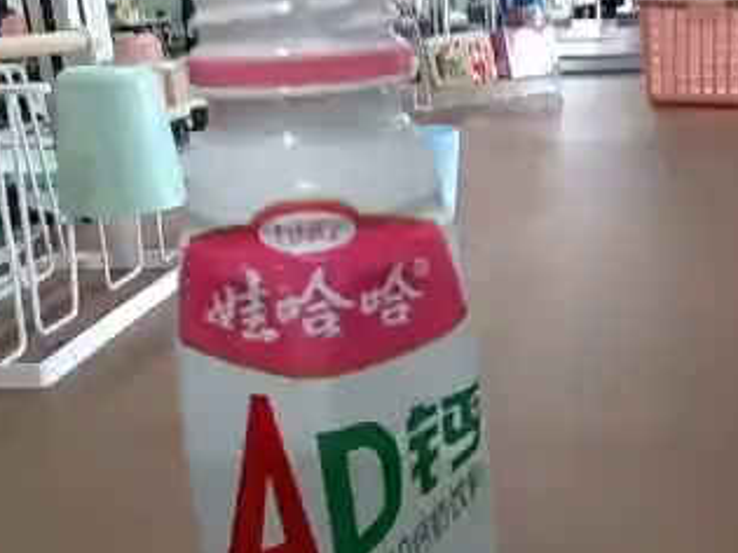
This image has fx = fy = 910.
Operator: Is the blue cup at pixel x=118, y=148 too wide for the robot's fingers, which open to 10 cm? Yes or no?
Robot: No
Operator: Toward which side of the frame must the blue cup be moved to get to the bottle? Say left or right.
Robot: Right
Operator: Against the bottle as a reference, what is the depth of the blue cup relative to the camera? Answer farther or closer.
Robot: Farther
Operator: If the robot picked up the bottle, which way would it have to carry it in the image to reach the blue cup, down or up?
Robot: Up
